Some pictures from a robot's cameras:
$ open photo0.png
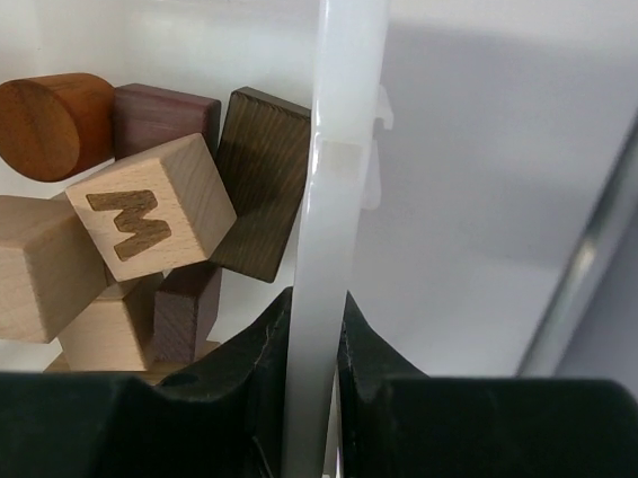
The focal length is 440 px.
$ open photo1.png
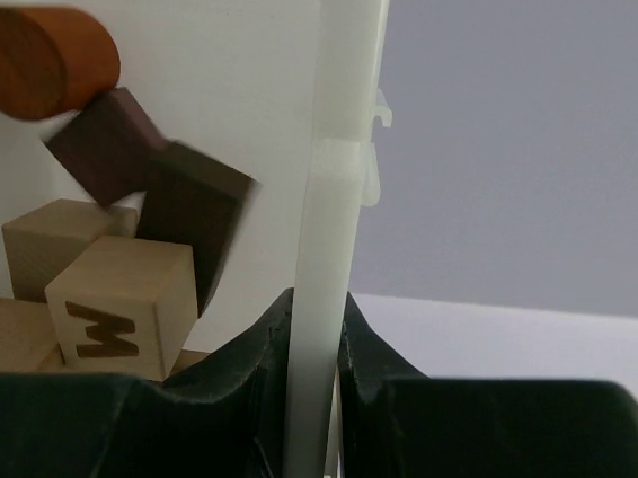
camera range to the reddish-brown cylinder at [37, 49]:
13.0 cm
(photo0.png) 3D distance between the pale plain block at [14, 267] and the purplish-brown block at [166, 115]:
6.1 cm
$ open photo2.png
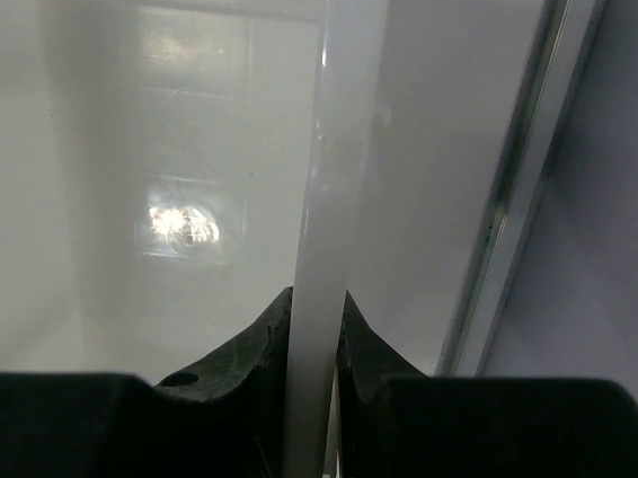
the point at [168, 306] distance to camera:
19.7 cm
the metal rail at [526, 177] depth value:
17.8 cm
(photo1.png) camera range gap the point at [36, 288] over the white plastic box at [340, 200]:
7.0 cm
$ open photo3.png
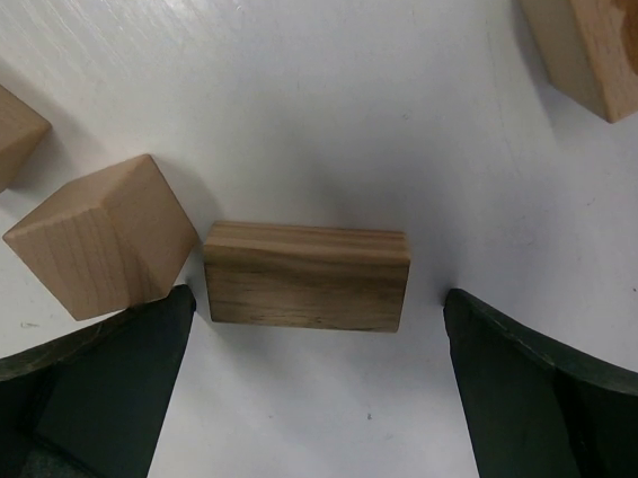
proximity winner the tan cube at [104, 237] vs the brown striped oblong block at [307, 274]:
the tan cube
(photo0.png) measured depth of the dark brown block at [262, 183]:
15.1 cm
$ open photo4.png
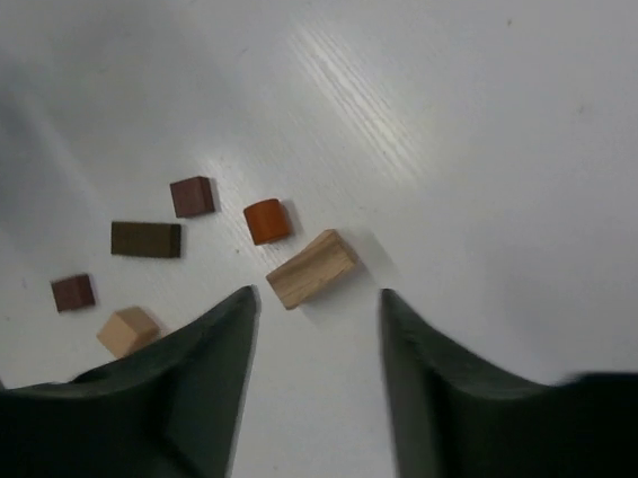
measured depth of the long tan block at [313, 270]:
31.1 cm
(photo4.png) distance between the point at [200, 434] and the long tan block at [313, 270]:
22.1 cm
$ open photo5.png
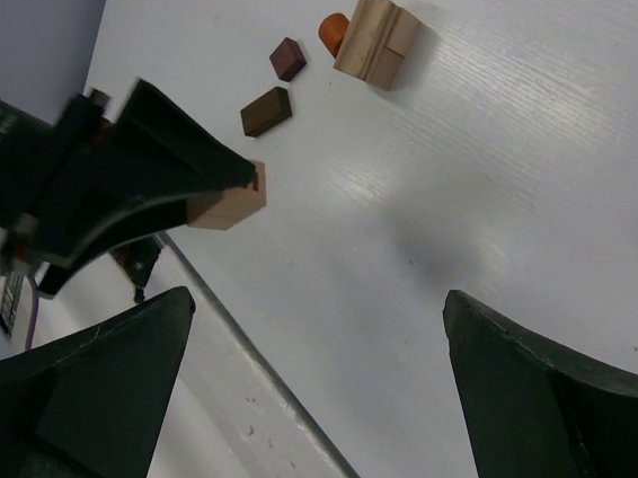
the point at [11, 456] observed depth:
7.0 cm
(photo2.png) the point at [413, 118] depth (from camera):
16.0 cm
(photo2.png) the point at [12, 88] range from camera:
15.7 cm
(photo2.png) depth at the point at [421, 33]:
14.8 cm
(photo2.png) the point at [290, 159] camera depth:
16.5 cm
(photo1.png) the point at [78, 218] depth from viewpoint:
15.7 cm
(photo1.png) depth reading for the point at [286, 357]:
10.7 cm
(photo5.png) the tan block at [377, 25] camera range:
33.0 cm
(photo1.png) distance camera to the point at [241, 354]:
9.0 cm
